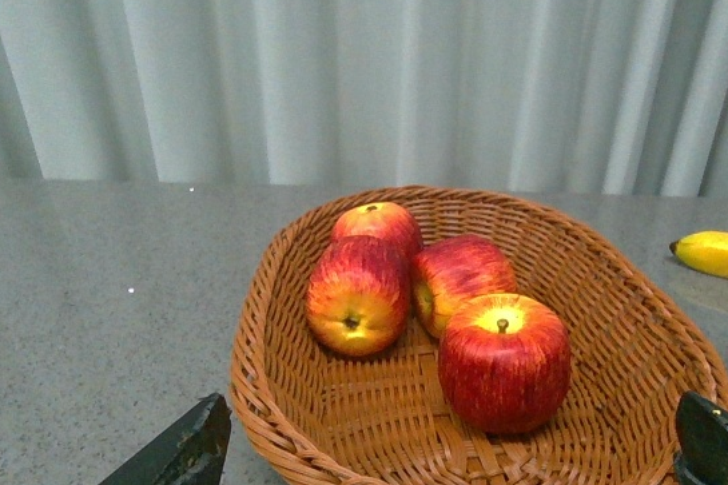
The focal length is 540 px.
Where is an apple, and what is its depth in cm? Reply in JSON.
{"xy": [505, 352], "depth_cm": 24.5}
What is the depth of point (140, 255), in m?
0.489
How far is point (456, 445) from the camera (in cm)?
27.3
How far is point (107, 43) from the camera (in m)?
0.620
